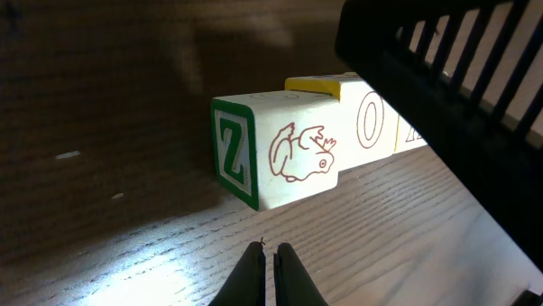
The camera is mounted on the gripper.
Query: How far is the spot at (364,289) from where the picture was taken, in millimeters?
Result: Estimated at 176 mm.
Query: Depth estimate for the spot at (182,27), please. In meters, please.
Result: The depth is 0.088 m.
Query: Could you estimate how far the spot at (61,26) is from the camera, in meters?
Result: It's roughly 0.072 m from the lens.
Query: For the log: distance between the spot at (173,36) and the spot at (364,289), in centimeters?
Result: Close to 17.0 cm.
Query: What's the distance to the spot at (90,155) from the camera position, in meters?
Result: It's about 0.082 m away.
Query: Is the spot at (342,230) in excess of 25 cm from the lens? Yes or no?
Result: no
